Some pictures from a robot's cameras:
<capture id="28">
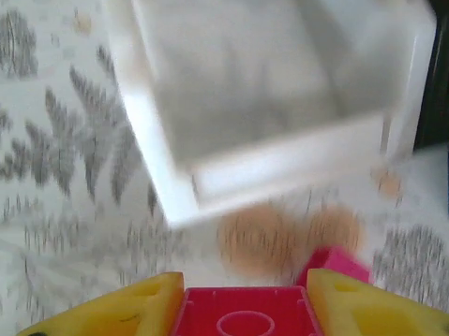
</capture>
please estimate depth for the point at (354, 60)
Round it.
18 cm
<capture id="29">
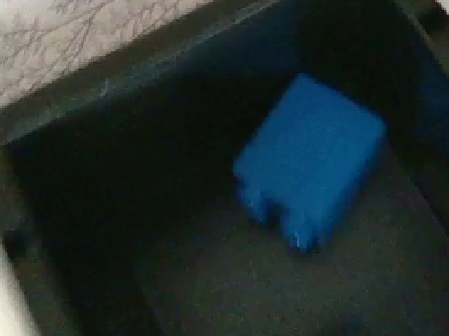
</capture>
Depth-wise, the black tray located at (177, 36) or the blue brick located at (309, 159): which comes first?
the black tray
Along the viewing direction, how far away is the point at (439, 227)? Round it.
21 cm
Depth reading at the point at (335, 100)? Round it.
20 cm
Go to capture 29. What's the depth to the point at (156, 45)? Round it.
17 cm
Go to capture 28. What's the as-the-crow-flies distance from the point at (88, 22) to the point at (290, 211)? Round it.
16 cm
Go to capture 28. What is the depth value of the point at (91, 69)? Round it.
21 cm
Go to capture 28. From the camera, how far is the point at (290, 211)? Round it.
19 cm
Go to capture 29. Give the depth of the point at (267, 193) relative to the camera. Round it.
20 cm
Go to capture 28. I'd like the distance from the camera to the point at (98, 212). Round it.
19 cm
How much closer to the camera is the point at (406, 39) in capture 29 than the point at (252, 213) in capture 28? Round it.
3 cm
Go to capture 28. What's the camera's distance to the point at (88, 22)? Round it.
22 cm
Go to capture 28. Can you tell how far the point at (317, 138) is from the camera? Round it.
16 cm
